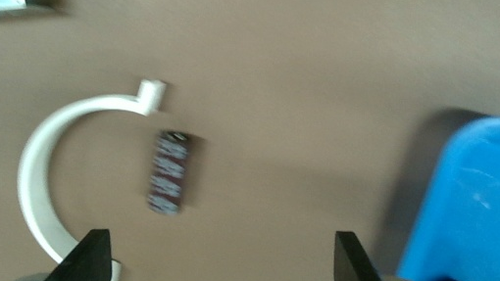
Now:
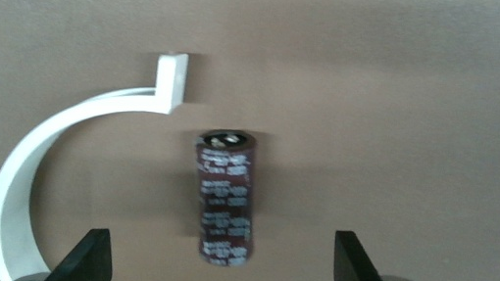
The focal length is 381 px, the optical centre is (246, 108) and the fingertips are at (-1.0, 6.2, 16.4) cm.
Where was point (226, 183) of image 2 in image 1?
[171, 162]
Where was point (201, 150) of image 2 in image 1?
[158, 138]
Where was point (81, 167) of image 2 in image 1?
[85, 140]
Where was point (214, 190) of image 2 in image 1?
[162, 164]
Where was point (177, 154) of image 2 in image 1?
[146, 140]
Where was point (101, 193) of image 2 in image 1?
[94, 158]
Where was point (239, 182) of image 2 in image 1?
[179, 163]
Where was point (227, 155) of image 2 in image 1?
[175, 145]
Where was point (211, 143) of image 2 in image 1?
[166, 136]
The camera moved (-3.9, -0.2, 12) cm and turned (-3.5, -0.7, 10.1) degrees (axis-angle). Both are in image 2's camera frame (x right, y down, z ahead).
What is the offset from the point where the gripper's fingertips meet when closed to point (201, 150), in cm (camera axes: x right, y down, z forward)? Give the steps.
In image 1: (158, 138)
Lens distortion: small
Without the rotation = (158, 138) rotated by (3.5, 0.7, -10.1) degrees = (168, 129)
Shift in x = 168 − 201 = -33 px
Pixels from centre = 168 − 246 = -78 px
Depth = (focal length × move right − pixels from centre × move ahead) / shift = (381 × (-3.9) − (-78) × 12) / (-33) = (-1485.9 − (-936)) / (-33) = -549.9 / (-33) = 16.7 cm
Right of the camera = (x − centre x) × depth / focal length = (201 − 246) × 16.7 / 381 = -2.0 cm
Down from the camera = (y − centre y) × depth / focal length = (150 − 108) × 16.7 / 381 = 1.8 cm
Offset = (right, down, depth) − fingertips = (-2.0, 1.8, 16.7) − (-1.0, 6.2, 16.4) = (-1.0, -4.4, 0.3) cm
Would closing now pinch that exact spot? no
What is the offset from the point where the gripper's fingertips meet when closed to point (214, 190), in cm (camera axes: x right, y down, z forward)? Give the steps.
In image 1: (162, 164)
Lens distortion: small
Without the rotation = (162, 164) rotated by (3.5, 0.7, -10.1) degrees = (176, 154)
Shift in x = 176 − 214 = -38 px
Pixels from centre = 176 − 246 = -70 px
Depth = (focal length × move right − pixels from centre × move ahead) / shift = (381 × (-3.9) − (-70) × 12) / (-38) = (-1485.9 − (-840)) / (-38) = -645.9 / (-38) = 17.0 cm
Right of the camera = (x − centre x) × depth / focal length = (214 − 246) × 17.0 / 381 = -1.4 cm
Down from the camera = (y − centre y) × depth / focal length = (190 − 108) × 17.0 / 381 = 3.7 cm
Offset = (right, down, depth) − fingertips = (-1.4, 3.7, 17.0) − (-1.0, 6.2, 16.4) = (-0.4, -2.5, 0.6) cm
Would closing now pinch that exact spot? no
